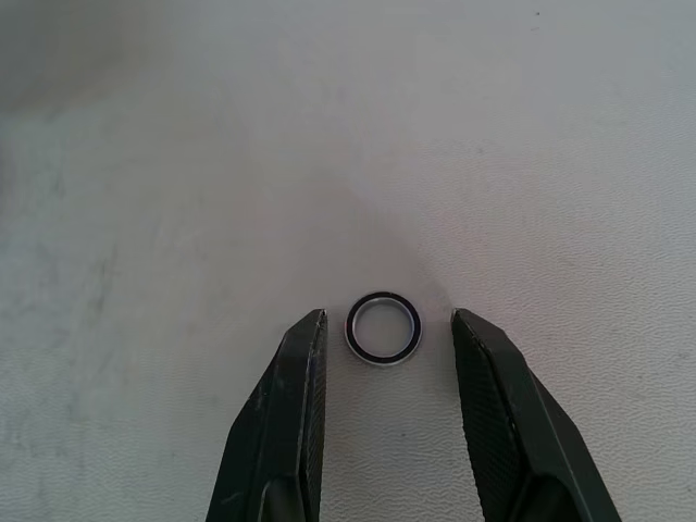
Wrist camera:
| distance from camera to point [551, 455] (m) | 0.063 |
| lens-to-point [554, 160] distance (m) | 0.124 |
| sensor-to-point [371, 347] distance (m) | 0.107 |
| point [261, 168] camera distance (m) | 0.133 |
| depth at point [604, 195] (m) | 0.118 |
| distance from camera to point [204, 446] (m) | 0.099 |
